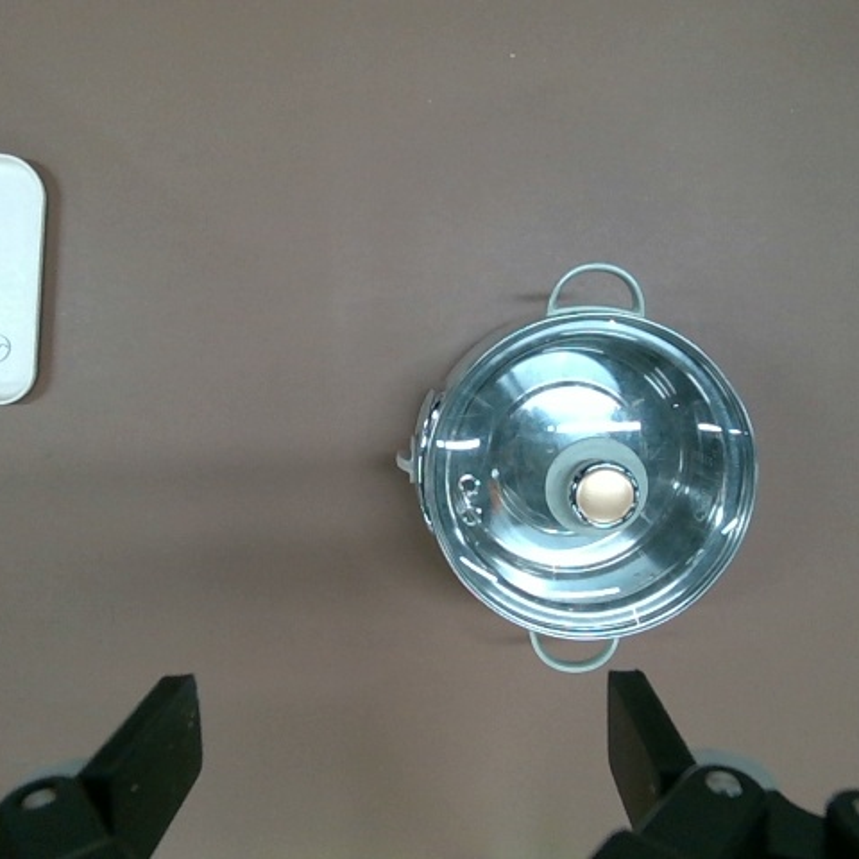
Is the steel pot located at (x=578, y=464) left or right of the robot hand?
Right.
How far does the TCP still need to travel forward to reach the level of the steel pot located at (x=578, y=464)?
29.7 centimeters.
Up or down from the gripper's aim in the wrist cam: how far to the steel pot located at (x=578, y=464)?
Up 0.4 centimeters.
